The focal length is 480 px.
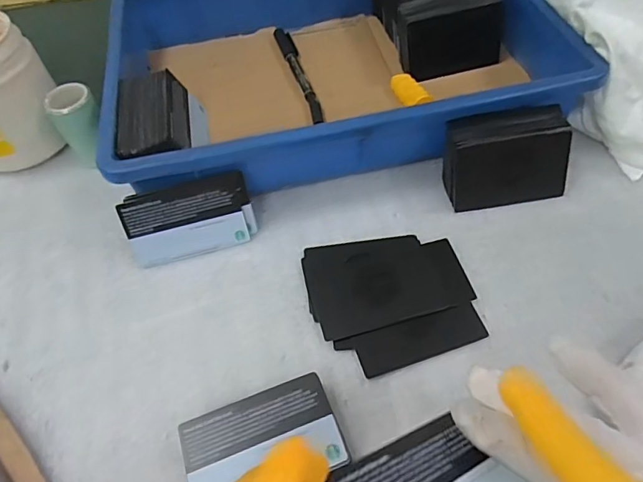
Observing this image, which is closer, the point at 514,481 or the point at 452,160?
the point at 514,481

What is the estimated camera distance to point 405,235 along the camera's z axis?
1.196 ft

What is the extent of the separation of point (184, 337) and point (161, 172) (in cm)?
11.5

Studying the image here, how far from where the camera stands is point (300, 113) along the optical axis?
1.398ft

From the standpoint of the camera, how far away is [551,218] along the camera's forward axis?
0.364 m

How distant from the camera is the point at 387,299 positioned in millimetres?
330

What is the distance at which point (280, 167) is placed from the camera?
38.0 centimetres

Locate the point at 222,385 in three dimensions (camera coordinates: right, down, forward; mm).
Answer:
(-65, 95, 317)

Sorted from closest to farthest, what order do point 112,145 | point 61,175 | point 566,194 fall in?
point 112,145, point 566,194, point 61,175

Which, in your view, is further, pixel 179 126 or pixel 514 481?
pixel 179 126

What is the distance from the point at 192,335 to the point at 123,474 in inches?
3.66

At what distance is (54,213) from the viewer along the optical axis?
1.294ft

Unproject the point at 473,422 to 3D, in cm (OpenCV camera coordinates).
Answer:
(6.4, 7.7, 20.4)

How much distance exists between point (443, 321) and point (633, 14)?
0.885 feet

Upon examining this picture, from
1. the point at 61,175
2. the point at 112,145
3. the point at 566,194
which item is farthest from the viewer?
the point at 61,175

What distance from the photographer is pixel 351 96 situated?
433mm

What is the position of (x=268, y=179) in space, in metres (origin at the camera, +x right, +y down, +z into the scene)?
(-0.042, -0.049, 0.381)

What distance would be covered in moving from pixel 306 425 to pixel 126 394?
0.126 meters

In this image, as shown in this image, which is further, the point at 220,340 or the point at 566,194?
the point at 566,194

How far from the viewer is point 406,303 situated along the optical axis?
32.6cm

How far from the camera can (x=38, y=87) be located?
40.7 centimetres

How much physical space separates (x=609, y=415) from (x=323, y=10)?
1.491 feet

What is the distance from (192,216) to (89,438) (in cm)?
15.9
